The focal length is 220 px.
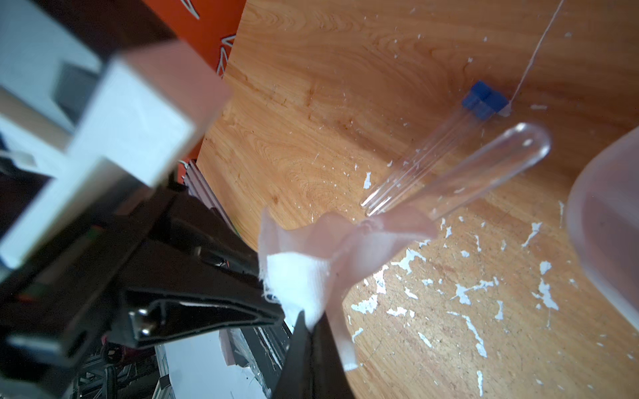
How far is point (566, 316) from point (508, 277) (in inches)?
1.48

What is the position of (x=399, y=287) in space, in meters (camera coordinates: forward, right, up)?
(0.243, 0.095, -0.094)

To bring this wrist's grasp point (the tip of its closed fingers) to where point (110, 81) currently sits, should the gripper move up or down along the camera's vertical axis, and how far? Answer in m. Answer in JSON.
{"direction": "up", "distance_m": 0.074}

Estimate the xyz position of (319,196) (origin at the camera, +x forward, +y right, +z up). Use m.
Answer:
(0.328, 0.009, -0.002)

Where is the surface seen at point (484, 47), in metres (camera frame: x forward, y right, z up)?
(0.209, 0.162, 0.129)

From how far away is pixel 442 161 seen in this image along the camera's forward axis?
0.225 metres

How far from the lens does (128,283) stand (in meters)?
0.086

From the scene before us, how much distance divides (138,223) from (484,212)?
253 mm

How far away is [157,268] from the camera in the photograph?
0.095 metres

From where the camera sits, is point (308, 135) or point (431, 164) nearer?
point (431, 164)

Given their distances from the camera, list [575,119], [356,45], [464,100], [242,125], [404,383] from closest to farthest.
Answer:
[575,119], [464,100], [404,383], [356,45], [242,125]

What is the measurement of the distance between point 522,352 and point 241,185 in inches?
17.73

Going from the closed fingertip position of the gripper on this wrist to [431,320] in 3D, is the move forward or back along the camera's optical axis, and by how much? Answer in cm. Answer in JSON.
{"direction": "forward", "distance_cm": 12.6}

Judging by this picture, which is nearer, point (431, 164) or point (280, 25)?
point (431, 164)

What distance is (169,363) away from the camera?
648mm

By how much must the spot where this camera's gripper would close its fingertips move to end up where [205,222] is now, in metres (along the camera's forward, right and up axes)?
(0.025, -0.058, 0.037)

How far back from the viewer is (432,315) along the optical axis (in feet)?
0.723

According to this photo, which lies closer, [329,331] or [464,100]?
[329,331]

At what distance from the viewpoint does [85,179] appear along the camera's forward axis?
0.208 feet

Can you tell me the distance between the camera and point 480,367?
194 millimetres

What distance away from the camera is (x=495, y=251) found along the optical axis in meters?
0.193

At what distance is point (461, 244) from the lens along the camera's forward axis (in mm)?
209

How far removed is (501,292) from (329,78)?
1.012ft

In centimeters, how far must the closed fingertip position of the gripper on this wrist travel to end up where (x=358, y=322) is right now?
20.7

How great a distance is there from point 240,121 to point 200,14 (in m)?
0.266

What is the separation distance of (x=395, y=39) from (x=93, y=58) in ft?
0.991

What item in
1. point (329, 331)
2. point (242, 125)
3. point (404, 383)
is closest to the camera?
point (329, 331)
